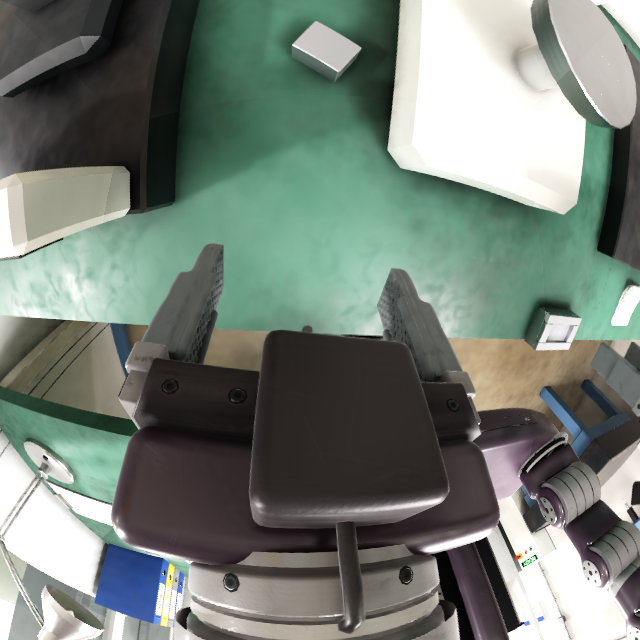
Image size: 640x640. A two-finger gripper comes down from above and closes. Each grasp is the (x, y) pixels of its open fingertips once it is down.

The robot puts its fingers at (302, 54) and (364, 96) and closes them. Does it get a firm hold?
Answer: No

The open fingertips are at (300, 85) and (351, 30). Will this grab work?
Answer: Yes

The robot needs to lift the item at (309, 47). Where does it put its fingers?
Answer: [[302, 82], [344, 29]]

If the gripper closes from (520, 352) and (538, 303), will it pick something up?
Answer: No

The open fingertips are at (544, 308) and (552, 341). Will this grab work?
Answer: No

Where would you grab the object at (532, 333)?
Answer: [[532, 350], [552, 299]]

